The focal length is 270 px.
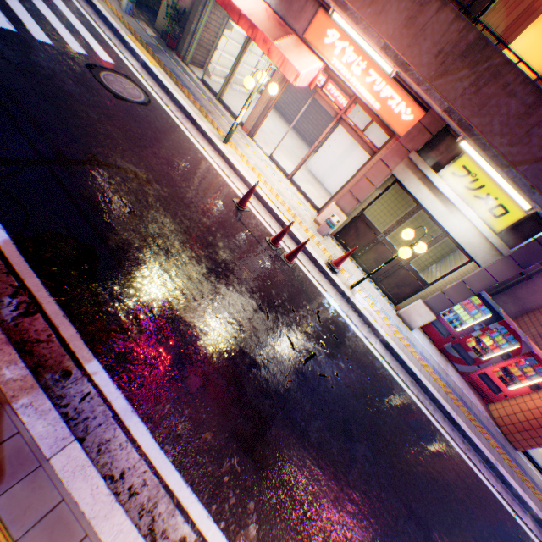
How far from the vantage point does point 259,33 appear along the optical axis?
7.55 metres

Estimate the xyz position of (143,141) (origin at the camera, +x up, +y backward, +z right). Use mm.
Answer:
(3019, -6293, -2960)

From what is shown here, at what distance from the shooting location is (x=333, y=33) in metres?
7.29

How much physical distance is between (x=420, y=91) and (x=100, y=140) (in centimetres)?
694

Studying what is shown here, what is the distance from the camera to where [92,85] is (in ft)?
20.9

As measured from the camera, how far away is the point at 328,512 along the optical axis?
378 cm

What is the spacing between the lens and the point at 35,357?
2.85 m

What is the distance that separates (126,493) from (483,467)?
8.46 meters

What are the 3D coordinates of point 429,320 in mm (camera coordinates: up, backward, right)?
(-1494, -8172, 4788)

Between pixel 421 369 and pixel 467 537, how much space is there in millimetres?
3330

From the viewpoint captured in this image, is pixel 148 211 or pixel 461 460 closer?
pixel 148 211

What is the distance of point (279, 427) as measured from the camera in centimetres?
410

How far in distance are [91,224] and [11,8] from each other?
6542 mm

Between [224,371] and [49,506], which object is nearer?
[49,506]

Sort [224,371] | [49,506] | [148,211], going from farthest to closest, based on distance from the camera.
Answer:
[148,211] → [224,371] → [49,506]

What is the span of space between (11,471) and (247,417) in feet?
8.18

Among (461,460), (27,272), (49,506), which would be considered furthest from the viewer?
(461,460)

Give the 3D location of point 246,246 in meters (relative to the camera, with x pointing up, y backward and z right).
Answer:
(0.56, -6.28, -0.58)

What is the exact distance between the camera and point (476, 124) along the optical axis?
5.67m

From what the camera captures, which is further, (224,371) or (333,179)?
(333,179)

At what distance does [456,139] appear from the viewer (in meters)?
6.68

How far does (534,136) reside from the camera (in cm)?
530

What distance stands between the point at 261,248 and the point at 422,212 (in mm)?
7034
